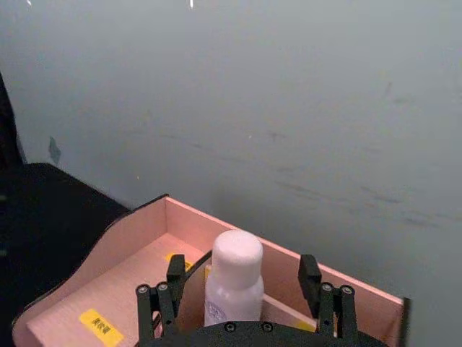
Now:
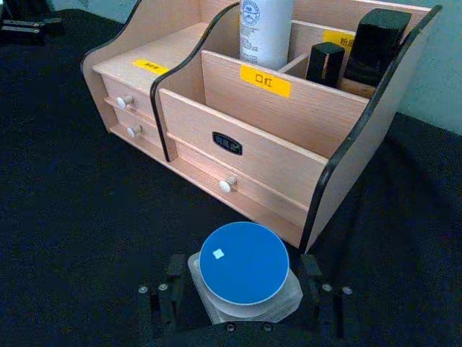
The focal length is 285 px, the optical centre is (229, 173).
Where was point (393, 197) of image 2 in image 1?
out of view
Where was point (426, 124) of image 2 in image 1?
out of view
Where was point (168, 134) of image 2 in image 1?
out of view
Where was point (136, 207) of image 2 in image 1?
out of view
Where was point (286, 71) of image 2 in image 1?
out of view
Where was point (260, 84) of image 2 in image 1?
out of view
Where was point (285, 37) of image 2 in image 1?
hidden
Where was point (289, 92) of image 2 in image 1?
out of view
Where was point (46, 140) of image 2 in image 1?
out of view
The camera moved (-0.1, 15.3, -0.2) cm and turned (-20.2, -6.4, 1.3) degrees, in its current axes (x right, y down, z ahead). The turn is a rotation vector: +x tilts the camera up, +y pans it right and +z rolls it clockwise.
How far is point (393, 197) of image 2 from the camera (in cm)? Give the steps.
In image 1: out of view, so can't triangulate
Estimated depth ~ 26.4 cm
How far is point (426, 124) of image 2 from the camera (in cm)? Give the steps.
In image 1: out of view, so can't triangulate
Estimated depth ~ 33.8 cm
